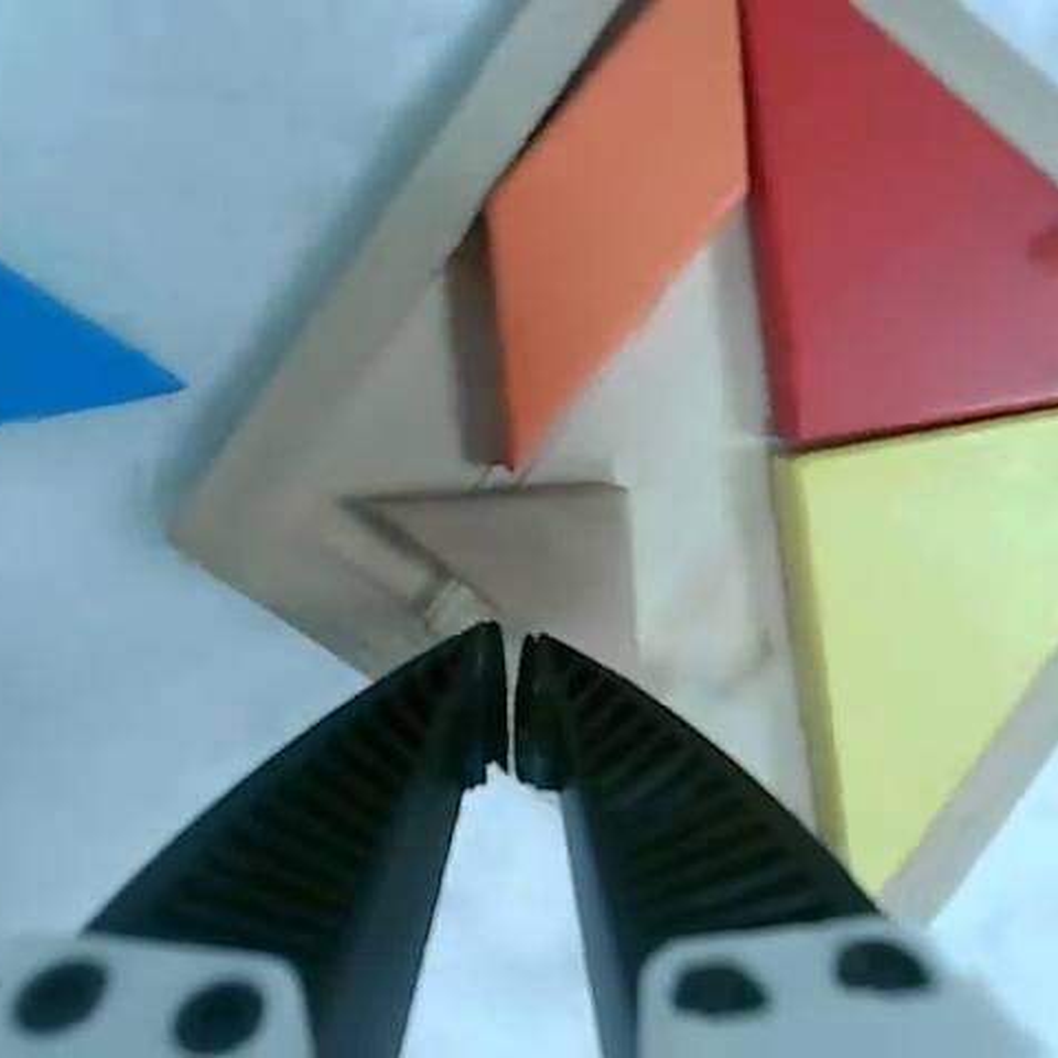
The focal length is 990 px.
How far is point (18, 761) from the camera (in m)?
0.134
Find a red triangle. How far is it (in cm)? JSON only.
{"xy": [909, 241], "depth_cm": 13.2}
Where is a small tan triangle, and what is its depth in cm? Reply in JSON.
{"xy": [519, 554], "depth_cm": 13.5}
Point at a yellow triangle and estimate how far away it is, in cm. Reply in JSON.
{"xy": [948, 594], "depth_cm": 13.8}
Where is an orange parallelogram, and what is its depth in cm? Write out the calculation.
Position in the image: (620, 201)
Opposite edges: (520, 157), (676, 272)
Span in pixels = sqrt((676 - 520)^2 + (272 - 157)^2) = 194 px
True span: about 2.4 cm
Depth = focal length * true span / span in pixels = 990 * 2.4 / 194 = 12.2 cm
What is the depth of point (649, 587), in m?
0.138
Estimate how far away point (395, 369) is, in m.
0.131
